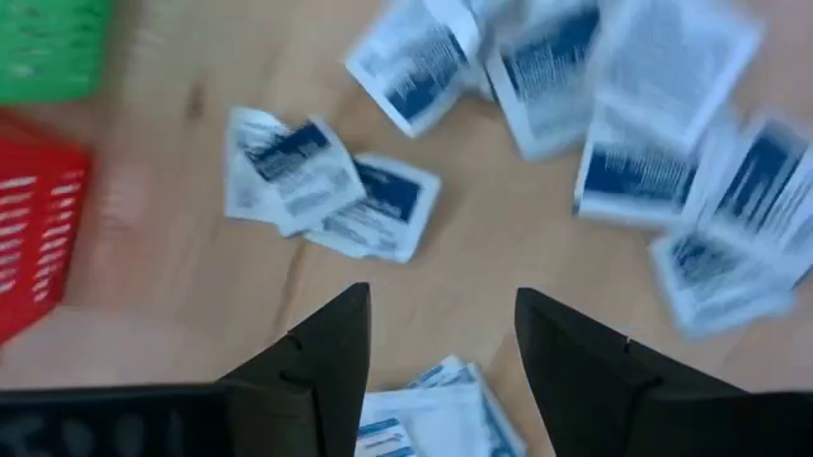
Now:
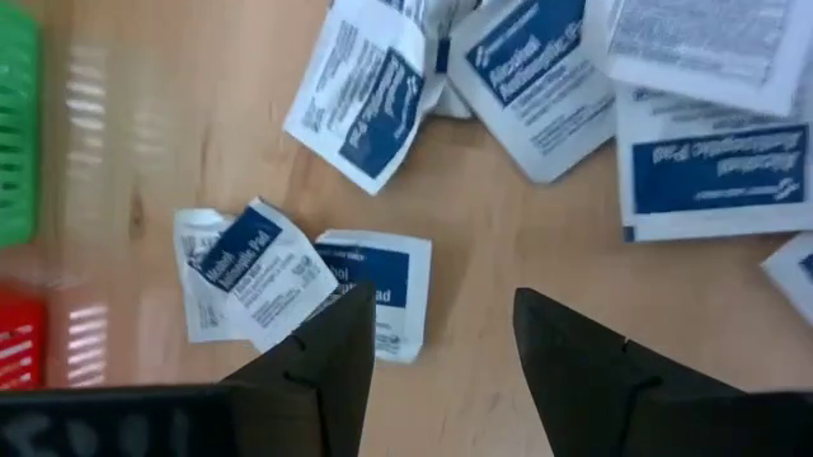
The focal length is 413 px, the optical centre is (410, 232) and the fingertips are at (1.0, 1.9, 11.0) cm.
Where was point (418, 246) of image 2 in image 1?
[430, 182]
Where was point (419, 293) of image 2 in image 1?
[421, 216]
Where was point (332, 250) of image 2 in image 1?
[362, 168]
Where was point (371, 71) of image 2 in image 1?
[429, 43]
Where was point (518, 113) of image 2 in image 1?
[528, 108]
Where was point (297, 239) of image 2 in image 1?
[340, 154]
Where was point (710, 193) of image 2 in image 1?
[634, 188]
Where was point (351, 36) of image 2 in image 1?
[421, 11]
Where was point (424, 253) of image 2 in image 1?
[433, 188]
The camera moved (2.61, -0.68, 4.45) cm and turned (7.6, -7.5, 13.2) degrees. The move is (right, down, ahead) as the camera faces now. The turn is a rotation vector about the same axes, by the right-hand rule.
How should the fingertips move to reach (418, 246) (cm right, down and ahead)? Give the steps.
Match in image 1: (430, 182)
Lens distortion: small
Corrected for the turn = (430, 182) rotated by (-7.6, 7.5, -13.2) degrees = (478, 227)
Disparity in x = 478 − 418 = 60 px
Pixels from centre = 478 − 410 = 68 px
Depth = (focal length × move right − pixels from centre × move ahead) ÷ disparity = (413 × 2.61 − 68 × 4.45) ÷ 60 = (1077.93 − 302.6) ÷ 60 = 775.33 ÷ 60 = 12.9 cm
Right of the camera = (x − centre x) × depth ÷ focal length = (418 − 410) × 12.9 ÷ 413 = 0.2 cm
Down from the camera = (y − centre y) × depth ÷ focal length = (246 − 232) × 12.9 ÷ 413 = 0.4 cm
Offset = (right, down, depth) − fingertips = (0.2, 0.4, 12.9) − (1.0, 1.9, 11.0) = (-0.8, -1.5, 1.9) cm
Between the fingers? no
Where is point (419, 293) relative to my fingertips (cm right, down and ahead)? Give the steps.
Match in image 1: (421, 216)
Lens distortion: small
Corrected for the turn = (421, 216) rotated by (-7.6, 7.5, -13.2) degrees = (478, 262)
Disparity in x = 478 − 419 = 59 px
Pixels from centre = 478 − 410 = 68 px
Depth = (focal length × move right − pixels from centre × move ahead) ÷ disparity = (413 × 2.61 − 68 × 4.45) ÷ 59 = (1077.93 − 302.6) ÷ 59 = 775.33 ÷ 59 = 13.1 cm
Right of the camera = (x − centre x) × depth ÷ focal length = (419 − 410) × 13.1 ÷ 413 = 0.3 cm
Down from the camera = (y − centre y) × depth ÷ focal length = (293 − 232) × 13.1 ÷ 413 = 1.9 cm
Offset = (right, down, depth) − fingertips = (0.3, 1.9, 13.1) − (1.0, 1.9, 11.0) = (-0.7, 0.0, 2.1) cm
Between the fingers? no
